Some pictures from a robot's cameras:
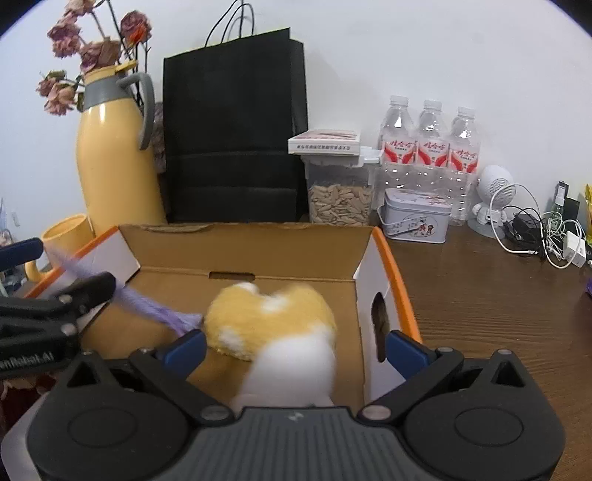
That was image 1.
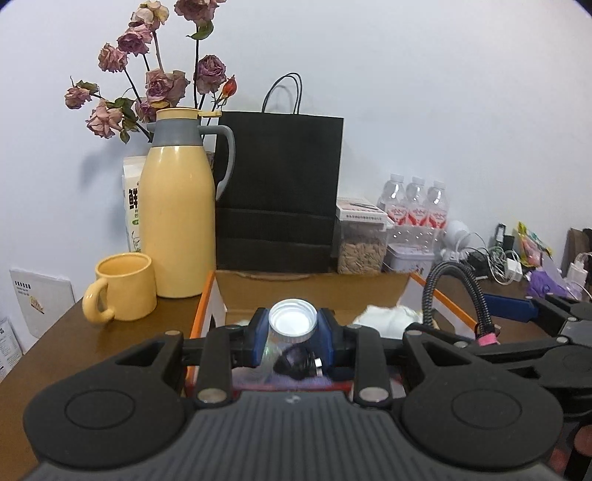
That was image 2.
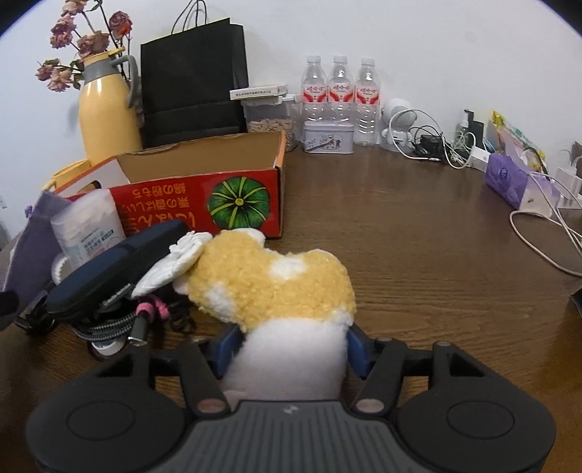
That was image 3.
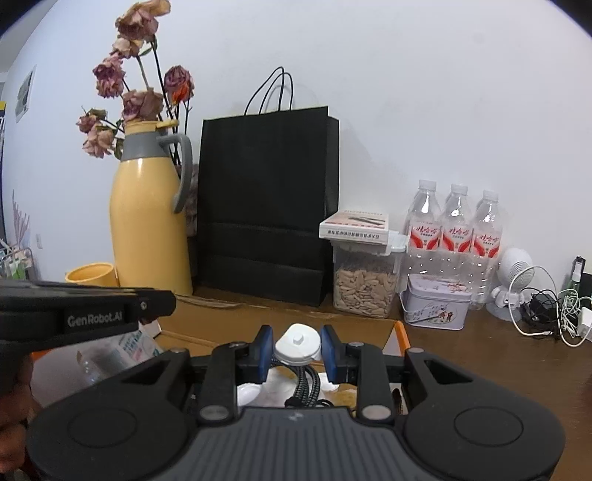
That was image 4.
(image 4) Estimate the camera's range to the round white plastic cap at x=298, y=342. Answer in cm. 13.6
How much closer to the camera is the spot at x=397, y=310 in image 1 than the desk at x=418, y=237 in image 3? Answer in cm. 9.4
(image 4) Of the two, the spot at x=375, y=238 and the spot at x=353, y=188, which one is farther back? spot at x=353, y=188
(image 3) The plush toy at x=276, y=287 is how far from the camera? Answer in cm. 12.5
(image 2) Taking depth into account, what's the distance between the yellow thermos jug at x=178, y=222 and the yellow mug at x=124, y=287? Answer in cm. 13.2
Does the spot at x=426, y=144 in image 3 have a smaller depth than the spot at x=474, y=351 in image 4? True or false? false
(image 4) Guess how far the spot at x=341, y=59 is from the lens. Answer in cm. 43.0
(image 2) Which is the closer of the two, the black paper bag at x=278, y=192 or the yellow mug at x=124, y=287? yellow mug
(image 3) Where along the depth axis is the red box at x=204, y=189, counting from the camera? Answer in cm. 23.2
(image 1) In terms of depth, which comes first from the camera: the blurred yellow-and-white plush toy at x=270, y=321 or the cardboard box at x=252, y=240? blurred yellow-and-white plush toy
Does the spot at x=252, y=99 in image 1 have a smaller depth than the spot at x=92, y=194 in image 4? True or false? true
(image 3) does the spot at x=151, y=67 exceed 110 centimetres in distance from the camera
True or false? false
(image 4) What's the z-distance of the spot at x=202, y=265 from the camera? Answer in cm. 52.9
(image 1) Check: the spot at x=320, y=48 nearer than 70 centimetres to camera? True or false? true
